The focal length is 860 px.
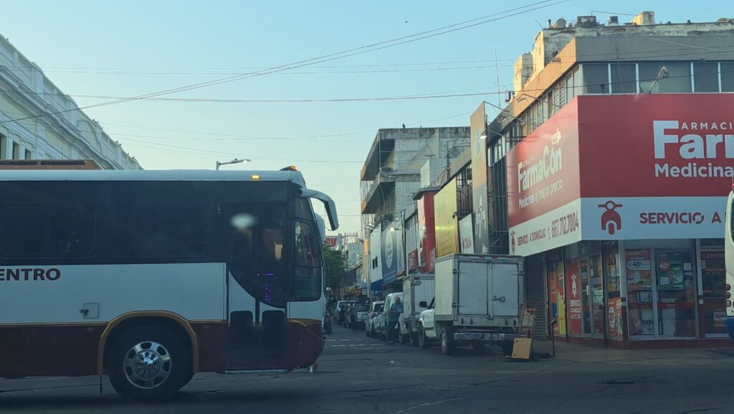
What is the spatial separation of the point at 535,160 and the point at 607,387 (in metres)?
15.8

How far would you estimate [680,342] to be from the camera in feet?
74.5

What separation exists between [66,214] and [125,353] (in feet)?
6.99

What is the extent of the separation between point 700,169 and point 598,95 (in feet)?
10.7

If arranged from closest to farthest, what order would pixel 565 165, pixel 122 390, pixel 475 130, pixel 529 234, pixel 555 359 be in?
pixel 122 390
pixel 555 359
pixel 565 165
pixel 529 234
pixel 475 130

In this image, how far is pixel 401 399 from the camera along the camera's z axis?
11.9m

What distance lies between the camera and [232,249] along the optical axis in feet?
40.0

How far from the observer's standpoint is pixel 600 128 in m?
23.0

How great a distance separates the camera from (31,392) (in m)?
14.1

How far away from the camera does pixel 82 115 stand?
1986 inches

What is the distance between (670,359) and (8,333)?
14159 millimetres

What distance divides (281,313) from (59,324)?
3.05m

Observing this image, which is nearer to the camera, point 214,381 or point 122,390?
point 122,390

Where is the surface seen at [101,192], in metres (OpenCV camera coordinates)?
(-3.77, -0.20, 12.27)

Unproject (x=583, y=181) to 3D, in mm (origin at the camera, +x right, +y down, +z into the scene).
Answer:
(5731, -665, 22906)

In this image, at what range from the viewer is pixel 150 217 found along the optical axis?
1220 cm

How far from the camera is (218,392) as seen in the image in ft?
44.4

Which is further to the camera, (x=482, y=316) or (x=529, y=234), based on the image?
(x=529, y=234)

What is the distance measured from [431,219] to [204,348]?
124 ft

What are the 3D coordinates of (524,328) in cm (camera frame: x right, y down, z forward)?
(431, 334, 2366)

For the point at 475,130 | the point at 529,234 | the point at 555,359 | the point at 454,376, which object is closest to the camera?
the point at 454,376

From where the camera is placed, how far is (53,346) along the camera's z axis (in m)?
11.9

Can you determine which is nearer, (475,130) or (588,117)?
(588,117)
